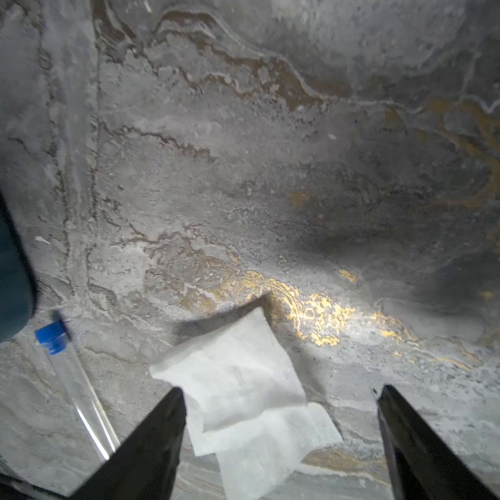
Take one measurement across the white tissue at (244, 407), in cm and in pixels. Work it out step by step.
Physical size: about 9.4 cm
Endpoints: (198, 335), (288, 476)
Size in pixels = sqrt((288 - 198)^2 + (476 - 335)^2) = 167 px
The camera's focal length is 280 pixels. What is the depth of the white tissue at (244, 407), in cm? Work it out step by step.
Depth = focal length * physical size / size in pixels = 280 * 9.4 / 167 = 15.8 cm
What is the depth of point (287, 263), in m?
0.14
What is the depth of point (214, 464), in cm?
19.1
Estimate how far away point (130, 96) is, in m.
0.14
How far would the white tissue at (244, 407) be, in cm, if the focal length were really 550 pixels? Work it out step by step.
Depth = focal length * physical size / size in pixels = 550 * 9.4 / 167 = 31.0 cm
